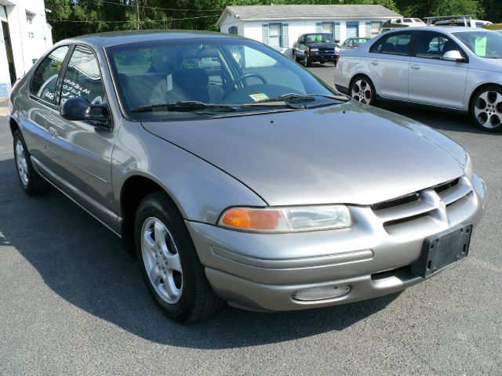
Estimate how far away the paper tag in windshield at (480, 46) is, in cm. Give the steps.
Endpoints: (482, 36), (481, 56)
Actual size ~ 30.7 cm
Size in the image = sqrt((482 - 481)**2 + (56 - 36)**2) = 20 px
Focal length ~ 520 px
Depth = focal length * actual size / size in the image = 520 * 30.7 / 20 = 798.2 cm
